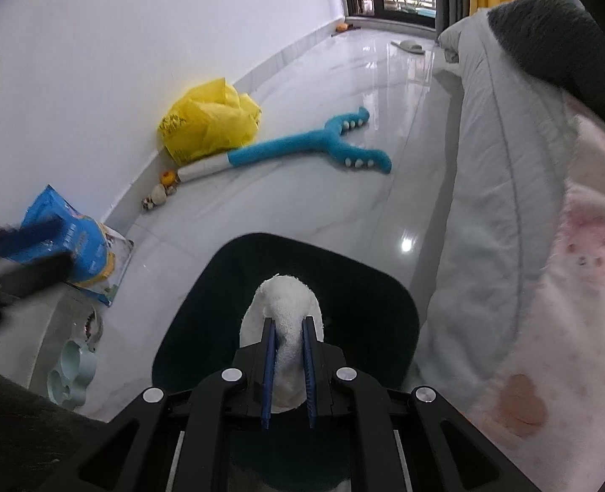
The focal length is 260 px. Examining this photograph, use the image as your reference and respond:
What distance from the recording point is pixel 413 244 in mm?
541

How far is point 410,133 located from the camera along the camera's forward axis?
71.7cm

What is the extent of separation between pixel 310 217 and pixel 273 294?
50.4 centimetres

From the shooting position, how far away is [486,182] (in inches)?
7.98

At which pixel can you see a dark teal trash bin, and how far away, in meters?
(213,284), 0.271 meters

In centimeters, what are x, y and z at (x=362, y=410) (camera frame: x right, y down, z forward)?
(1.7, 4.5, 6.0)

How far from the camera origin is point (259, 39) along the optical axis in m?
0.89

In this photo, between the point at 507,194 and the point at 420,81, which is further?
the point at 420,81

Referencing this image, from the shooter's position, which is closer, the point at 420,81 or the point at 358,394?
the point at 358,394

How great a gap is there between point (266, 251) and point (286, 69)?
120.8 cm

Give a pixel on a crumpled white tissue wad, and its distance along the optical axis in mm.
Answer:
(284, 297), 120 mm

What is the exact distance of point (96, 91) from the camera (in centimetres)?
45.0

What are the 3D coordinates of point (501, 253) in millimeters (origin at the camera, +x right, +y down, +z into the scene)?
(137, 3, 140)

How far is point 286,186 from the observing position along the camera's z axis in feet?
2.22

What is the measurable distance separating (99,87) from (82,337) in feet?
2.43

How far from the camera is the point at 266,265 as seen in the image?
29.0cm

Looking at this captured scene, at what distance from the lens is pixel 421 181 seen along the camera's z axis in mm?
620

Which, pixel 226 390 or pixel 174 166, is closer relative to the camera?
pixel 226 390

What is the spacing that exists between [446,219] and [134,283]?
0.83m
